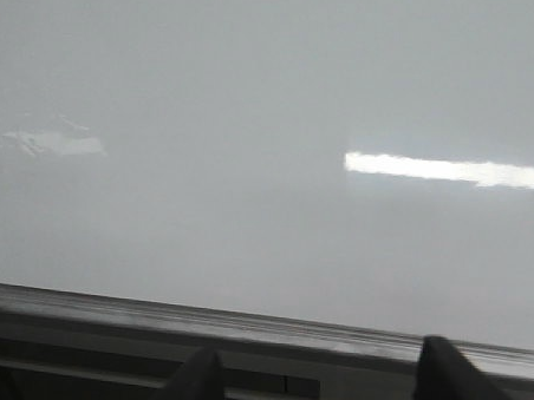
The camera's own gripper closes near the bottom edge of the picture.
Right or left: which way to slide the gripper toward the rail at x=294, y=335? Measured against the claw, the rail at x=294, y=335 lies left.
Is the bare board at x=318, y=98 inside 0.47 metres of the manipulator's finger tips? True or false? true
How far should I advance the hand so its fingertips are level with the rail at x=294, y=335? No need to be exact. To be level with the rail at x=294, y=335, the gripper must still advance 23 centimetres.
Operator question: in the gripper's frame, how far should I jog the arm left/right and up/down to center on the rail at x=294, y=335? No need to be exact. To center the rail at x=294, y=335 on the tool axis, the gripper moves 2 centimetres to the left and 13 centimetres down.
